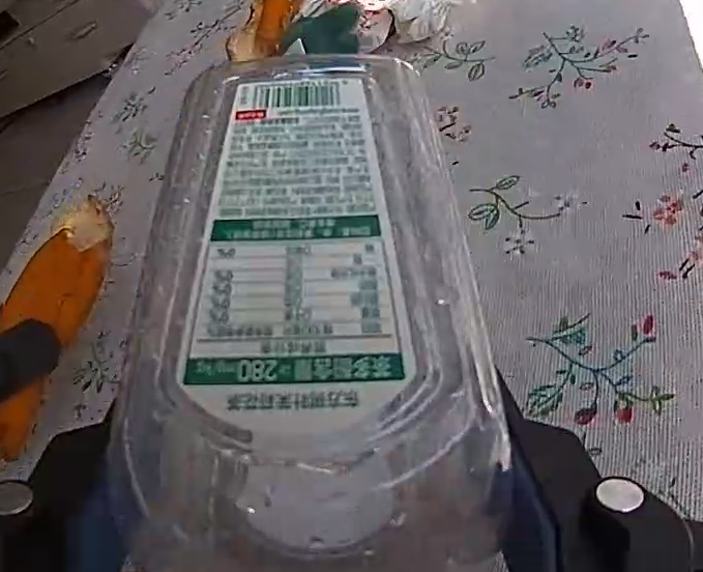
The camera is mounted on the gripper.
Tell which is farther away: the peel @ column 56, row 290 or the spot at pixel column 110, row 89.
The spot at pixel column 110, row 89
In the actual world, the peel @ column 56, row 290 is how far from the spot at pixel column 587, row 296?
16.7 centimetres
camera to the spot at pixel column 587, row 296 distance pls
16.3 centimetres
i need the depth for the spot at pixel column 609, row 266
16.4 centimetres
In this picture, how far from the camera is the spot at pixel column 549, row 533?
7.9 centimetres
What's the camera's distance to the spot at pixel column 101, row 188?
35.4 centimetres
